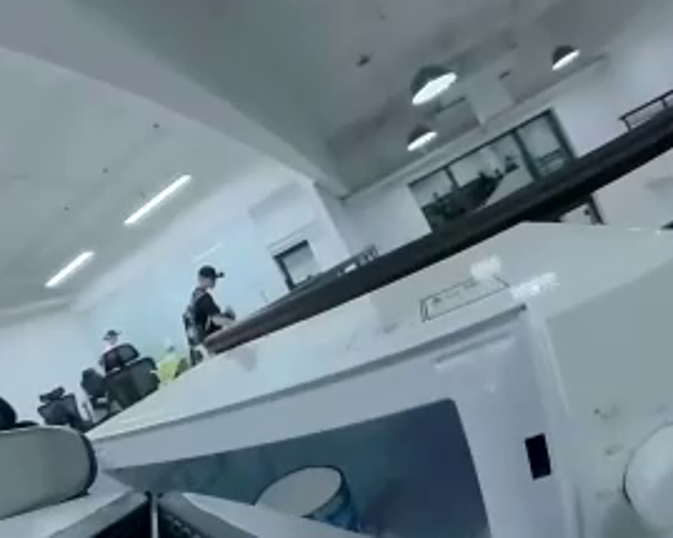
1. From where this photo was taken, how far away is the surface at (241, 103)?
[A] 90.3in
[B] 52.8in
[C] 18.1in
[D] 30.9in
A
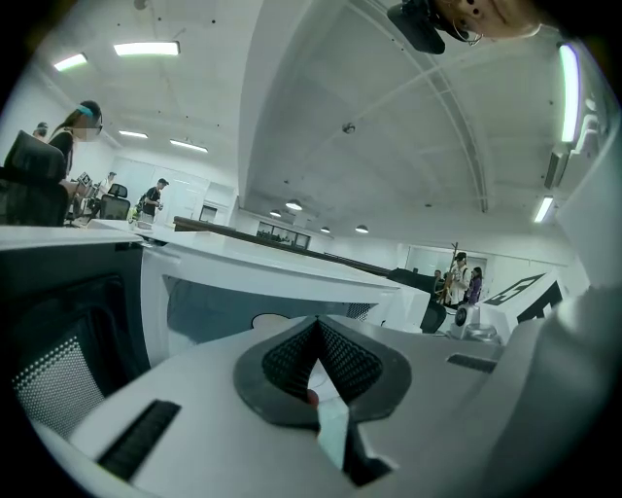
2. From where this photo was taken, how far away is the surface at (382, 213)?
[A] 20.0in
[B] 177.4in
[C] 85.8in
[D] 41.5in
B
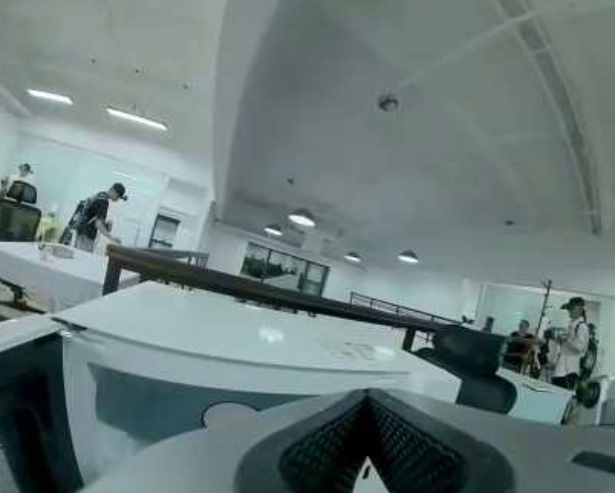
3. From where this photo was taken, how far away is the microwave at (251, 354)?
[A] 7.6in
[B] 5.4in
A
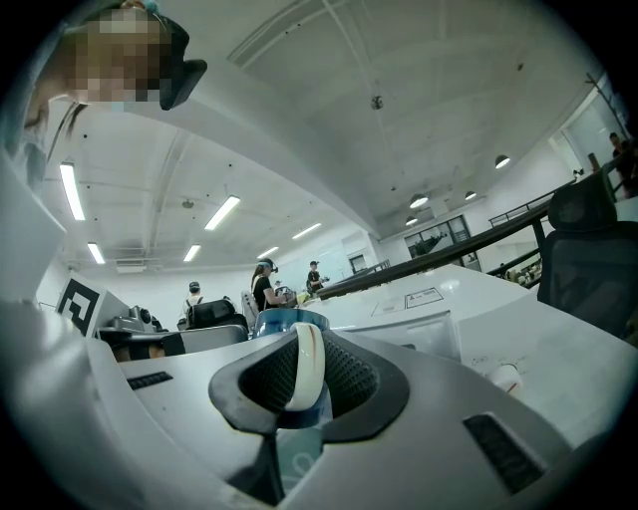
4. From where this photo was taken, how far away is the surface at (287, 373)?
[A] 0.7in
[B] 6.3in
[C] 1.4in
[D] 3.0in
D
